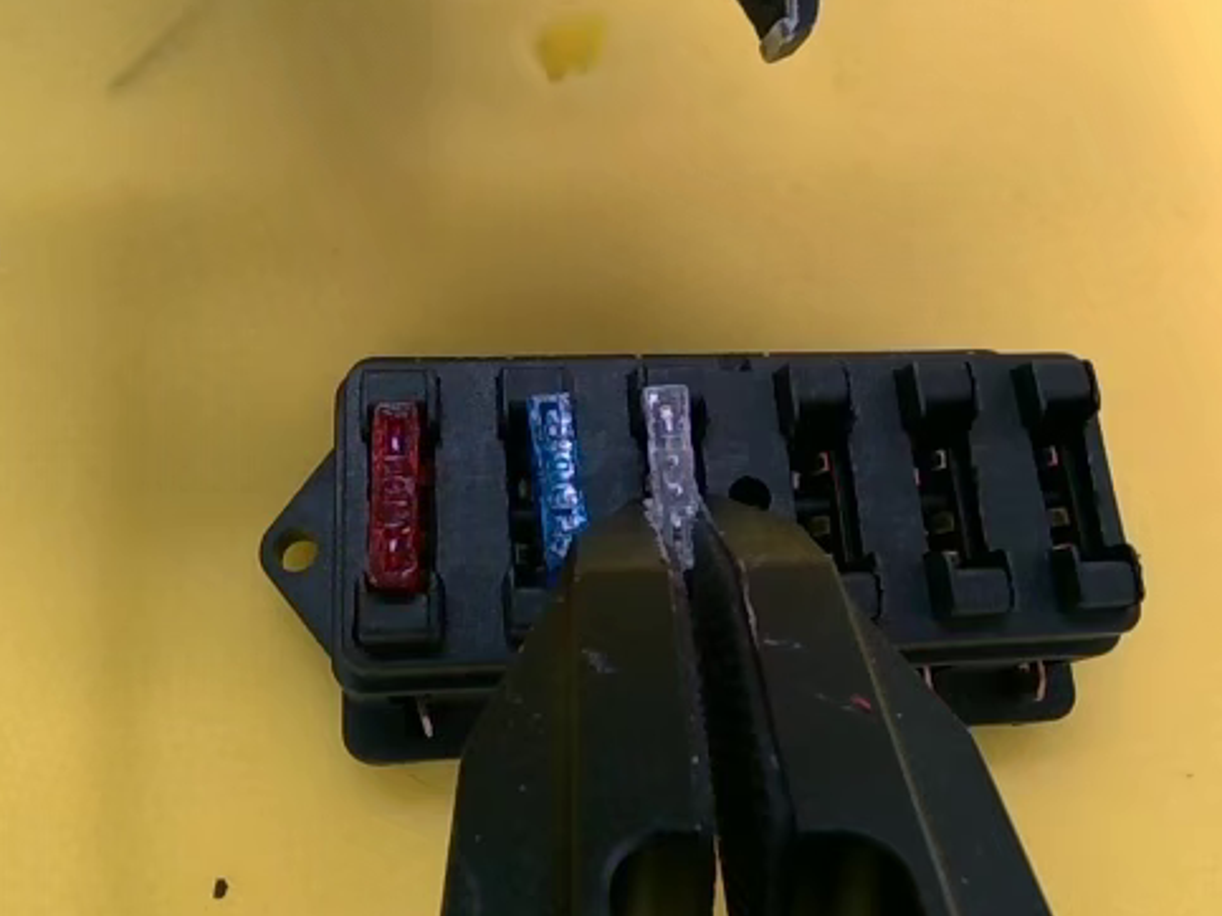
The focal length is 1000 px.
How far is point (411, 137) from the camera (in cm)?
14.4
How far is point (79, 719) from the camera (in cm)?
11.8
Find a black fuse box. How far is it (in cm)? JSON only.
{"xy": [944, 474], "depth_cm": 11.9}
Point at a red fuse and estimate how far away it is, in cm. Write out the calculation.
Pixel: (398, 426)
Edges: (395, 403), (395, 593)
Span in pixels = 593 - 403 = 190 px
Physical span ~ 2.1 cm
Distance = focal length * physical span / span in pixels = 1000 * 2.1 / 190 = 11.1 cm
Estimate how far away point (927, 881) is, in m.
0.058
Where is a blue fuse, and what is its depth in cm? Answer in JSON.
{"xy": [555, 461], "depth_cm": 10.8}
